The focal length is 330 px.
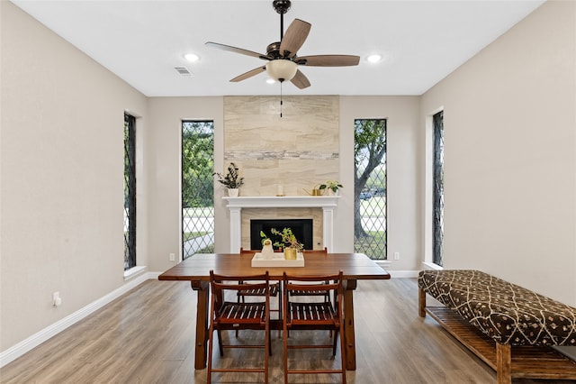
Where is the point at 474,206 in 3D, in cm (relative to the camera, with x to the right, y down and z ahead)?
(205, 16, 358)

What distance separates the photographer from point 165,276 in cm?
238

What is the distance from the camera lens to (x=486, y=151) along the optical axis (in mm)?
3352

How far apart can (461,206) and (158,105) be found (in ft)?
14.7

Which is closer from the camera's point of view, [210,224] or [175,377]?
[175,377]

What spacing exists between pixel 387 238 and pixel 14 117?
4641 millimetres

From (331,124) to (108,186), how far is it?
10.5 feet

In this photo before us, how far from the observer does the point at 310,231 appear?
5004 mm

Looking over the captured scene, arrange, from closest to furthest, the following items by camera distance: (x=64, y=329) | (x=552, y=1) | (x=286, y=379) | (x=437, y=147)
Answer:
(x=286, y=379)
(x=552, y=1)
(x=64, y=329)
(x=437, y=147)

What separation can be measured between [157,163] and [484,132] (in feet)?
14.4

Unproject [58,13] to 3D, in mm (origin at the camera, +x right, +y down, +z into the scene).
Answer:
(-1902, -1476, 2707)

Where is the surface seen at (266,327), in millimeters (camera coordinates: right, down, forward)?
(-144, 923, 2223)

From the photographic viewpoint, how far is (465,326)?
285 centimetres

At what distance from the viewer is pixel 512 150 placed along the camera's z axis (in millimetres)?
2953

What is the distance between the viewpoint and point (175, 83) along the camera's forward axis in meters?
4.38

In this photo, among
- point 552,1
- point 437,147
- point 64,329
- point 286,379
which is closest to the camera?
point 286,379

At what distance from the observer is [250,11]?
266cm

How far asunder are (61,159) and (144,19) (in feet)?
4.96

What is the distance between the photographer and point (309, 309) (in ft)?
8.03

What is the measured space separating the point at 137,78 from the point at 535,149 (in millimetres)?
4409

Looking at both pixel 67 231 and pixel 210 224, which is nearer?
pixel 67 231

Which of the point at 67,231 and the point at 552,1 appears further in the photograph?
the point at 67,231

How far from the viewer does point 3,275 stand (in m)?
2.46
